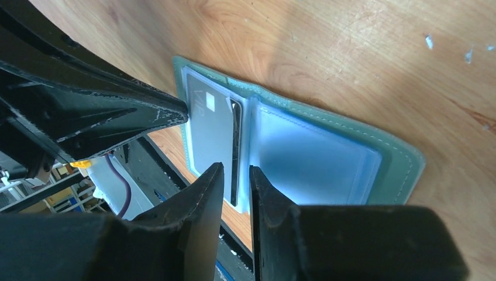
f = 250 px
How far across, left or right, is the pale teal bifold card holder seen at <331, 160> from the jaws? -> Right 4.4 cm.
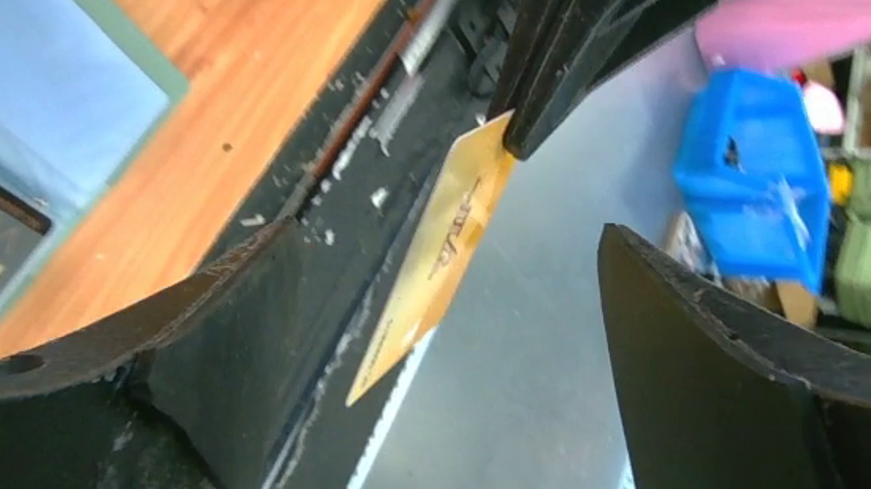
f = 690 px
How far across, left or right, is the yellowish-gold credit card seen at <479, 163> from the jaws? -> Right 0.7 cm.
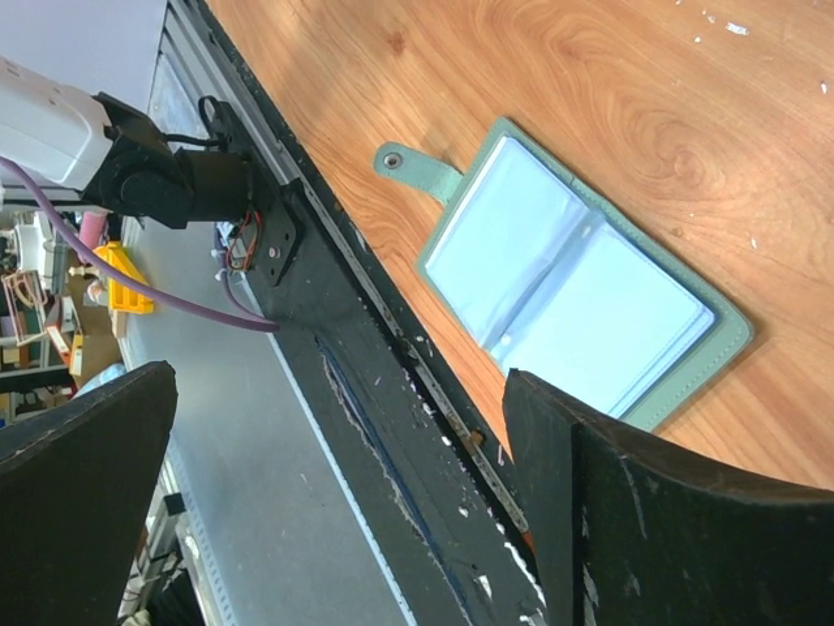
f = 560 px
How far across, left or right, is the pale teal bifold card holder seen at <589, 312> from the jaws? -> Right 11.0 cm.
